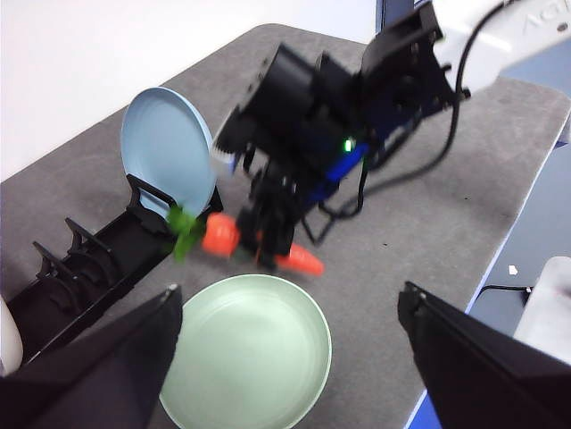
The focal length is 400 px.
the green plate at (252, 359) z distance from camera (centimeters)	47.3
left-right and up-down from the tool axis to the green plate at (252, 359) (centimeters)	4.6 to the left, 25.1 down
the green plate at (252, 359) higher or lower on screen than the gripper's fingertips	lower
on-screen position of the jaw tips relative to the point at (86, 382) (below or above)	above
